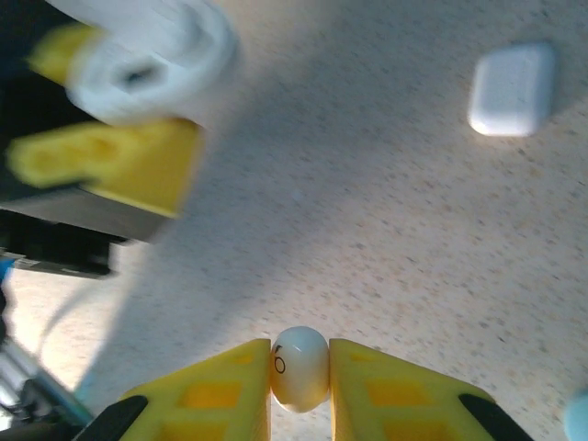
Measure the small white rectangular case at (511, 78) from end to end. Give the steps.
Actual size: about 5.9 cm
Edges: (511, 45), (511, 136)
Size in the image = 136 - 45 = 91 px
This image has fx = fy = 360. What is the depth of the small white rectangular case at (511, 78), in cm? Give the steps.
Distance from the camera = focal length * actual size / size in the image = 360 * 5.9 / 91 = 23.3 cm
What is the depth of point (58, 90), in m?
0.149
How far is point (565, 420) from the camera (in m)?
0.182
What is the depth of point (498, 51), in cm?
23.1
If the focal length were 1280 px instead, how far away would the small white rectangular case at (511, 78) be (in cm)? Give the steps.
Distance from the camera = focal length * actual size / size in the image = 1280 * 5.9 / 91 = 83.0 cm
